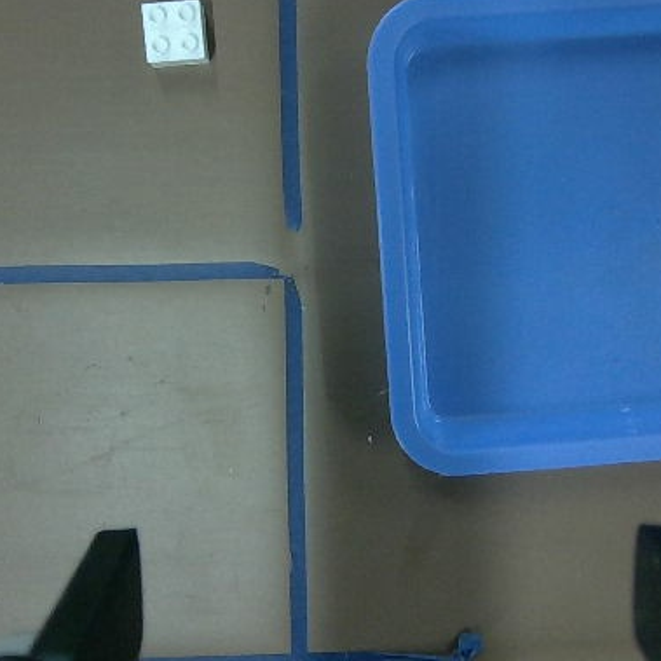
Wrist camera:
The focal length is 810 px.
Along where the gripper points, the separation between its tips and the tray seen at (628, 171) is 32.2 centimeters.
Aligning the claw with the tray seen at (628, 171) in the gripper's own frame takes 16.0 centimeters to the right and 6.5 centimeters up.
